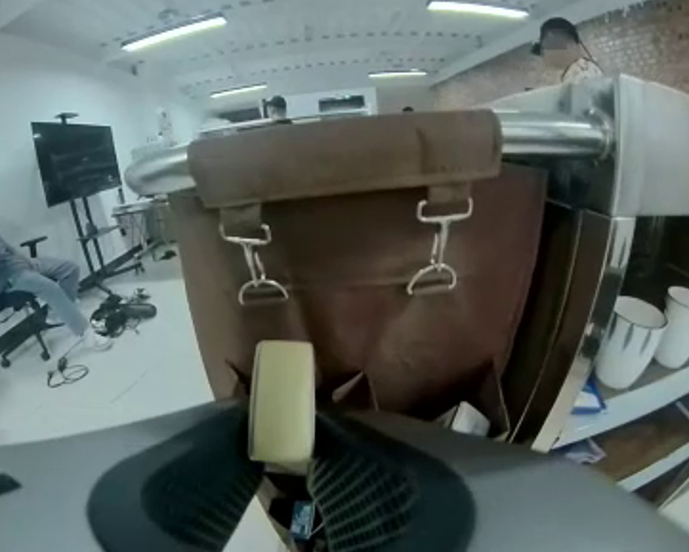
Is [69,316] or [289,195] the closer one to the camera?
[289,195]

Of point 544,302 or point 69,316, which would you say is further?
point 69,316

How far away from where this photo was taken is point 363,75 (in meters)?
4.00

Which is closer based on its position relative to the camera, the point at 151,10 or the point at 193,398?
the point at 193,398

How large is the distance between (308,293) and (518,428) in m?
0.24

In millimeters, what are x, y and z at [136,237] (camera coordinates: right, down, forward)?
(-2659, -473, 3058)

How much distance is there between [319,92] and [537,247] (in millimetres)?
4843

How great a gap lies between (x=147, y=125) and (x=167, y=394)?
3.99m

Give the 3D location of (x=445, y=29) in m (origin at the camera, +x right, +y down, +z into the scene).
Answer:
(1.539, -3.279, 3.150)

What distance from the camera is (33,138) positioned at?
4.947 feet

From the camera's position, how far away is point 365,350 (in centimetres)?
21.9

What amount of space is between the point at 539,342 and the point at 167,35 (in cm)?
400.4

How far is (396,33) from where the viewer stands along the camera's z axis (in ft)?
10.73

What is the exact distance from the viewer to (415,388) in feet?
0.81

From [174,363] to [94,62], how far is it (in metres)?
3.83

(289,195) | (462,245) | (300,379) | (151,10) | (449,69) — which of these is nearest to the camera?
(300,379)

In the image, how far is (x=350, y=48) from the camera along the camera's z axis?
3593mm

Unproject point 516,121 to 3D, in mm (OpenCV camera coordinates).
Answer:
(92, -77, 132)

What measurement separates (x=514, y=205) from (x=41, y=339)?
270.4 centimetres

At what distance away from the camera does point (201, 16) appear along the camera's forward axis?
2157 mm

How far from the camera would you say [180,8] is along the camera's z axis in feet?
6.42

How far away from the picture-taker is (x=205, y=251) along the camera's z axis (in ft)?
0.63

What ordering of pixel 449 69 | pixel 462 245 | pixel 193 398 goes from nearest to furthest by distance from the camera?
pixel 462 245, pixel 193 398, pixel 449 69
